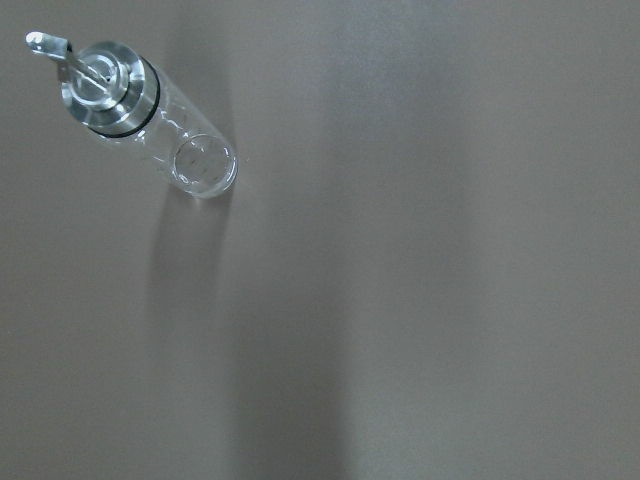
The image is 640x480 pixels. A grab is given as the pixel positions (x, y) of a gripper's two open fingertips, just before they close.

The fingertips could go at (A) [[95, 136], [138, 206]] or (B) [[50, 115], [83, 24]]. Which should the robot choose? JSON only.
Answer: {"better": "B", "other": "finger_hits_object"}

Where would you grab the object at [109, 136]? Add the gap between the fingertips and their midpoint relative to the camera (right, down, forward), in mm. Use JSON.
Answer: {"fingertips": [[30, 107], [130, 45]], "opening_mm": 63, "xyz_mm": [-128, -86, 245]}

